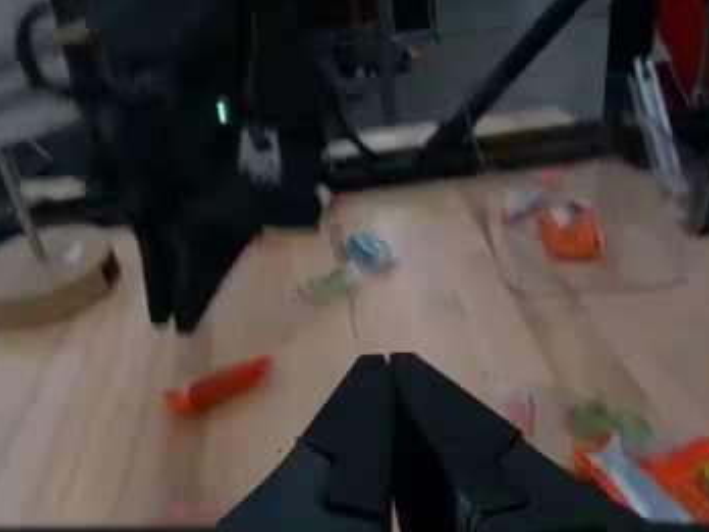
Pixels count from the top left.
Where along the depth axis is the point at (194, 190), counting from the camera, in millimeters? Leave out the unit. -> 363
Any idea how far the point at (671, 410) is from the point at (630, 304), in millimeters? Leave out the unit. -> 118
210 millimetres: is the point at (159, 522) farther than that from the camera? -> Yep
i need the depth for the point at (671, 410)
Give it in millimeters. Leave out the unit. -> 430
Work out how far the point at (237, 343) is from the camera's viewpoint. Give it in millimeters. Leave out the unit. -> 537
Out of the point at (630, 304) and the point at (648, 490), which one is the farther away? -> point at (630, 304)
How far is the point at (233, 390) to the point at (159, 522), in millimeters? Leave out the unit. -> 113
